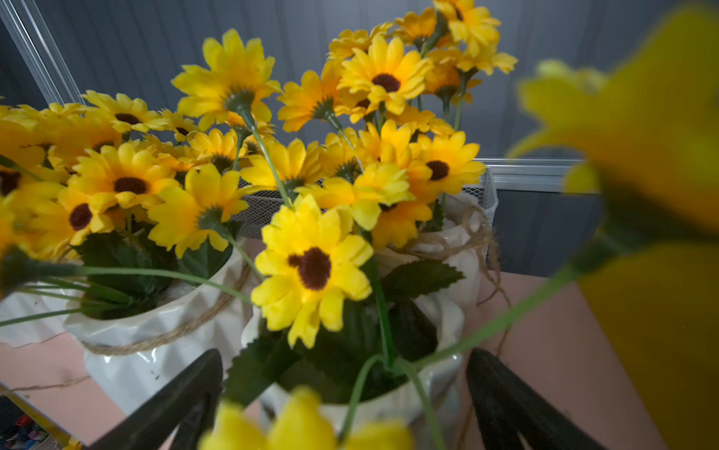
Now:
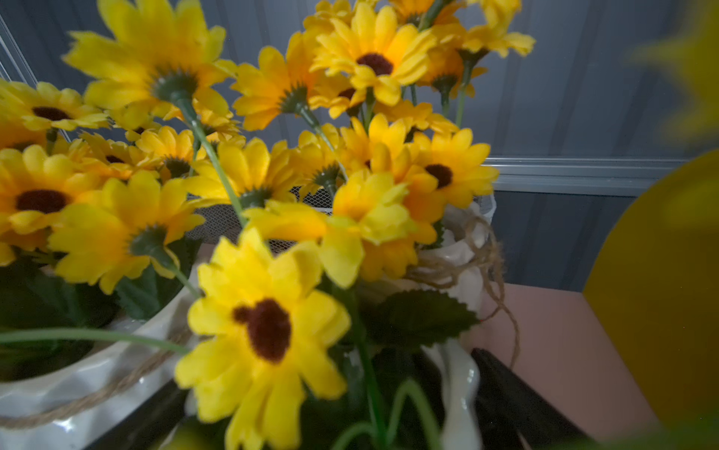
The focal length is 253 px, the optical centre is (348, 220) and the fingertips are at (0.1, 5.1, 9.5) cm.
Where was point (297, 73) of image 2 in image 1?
[327, 89]
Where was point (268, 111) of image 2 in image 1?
[303, 117]
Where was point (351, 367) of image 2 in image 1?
[366, 316]
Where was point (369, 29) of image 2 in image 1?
[382, 55]
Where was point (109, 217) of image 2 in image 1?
[188, 197]
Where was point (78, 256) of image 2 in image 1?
[164, 226]
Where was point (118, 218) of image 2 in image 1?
[193, 198]
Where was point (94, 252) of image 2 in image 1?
[174, 224]
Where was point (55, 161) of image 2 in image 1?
[141, 155]
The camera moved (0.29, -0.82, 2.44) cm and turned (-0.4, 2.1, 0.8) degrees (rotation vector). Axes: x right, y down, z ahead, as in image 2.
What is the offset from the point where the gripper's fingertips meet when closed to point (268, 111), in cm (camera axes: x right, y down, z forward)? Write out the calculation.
Match in image 1: (303, 117)
Lens distortion: small
With the camera's turn undone = (303, 117) rotated by (0.4, -2.1, -0.8) degrees = (292, 115)
Shift in x = 292 − 268 = 24 px
Pixels from centre = 292 − 348 = -56 px
Depth = (focal length × move right − pixels from centre × move ahead) ÷ shift = (253 × 0.29 − (-56) × 2.44) ÷ 24 = (73.37 − (-136.64)) ÷ 24 = 210.01 ÷ 24 = 8.8 cm
Right of the camera ≈ -2.8 cm
Down from the camera ≈ -3.5 cm
Offset = (right, down, depth) − fingertips = (-2.8, -3.5, 8.8) − (0.1, 5.1, 9.5) = (-2.9, -8.6, -0.7) cm
Between the fingers? no
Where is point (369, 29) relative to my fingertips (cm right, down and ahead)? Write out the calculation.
Match in image 1: (382, 55)
Lens distortion: small, but non-square pixels can throw off triangulation
Estimated depth ≈ 9.2 cm
Right of the camera ≈ 0.8 cm
Down from the camera ≈ -6.5 cm
Offset = (right, down, depth) − fingertips = (0.8, -6.5, 9.2) − (0.1, 5.1, 9.5) = (0.7, -11.6, -0.3) cm
Between the fingers? no
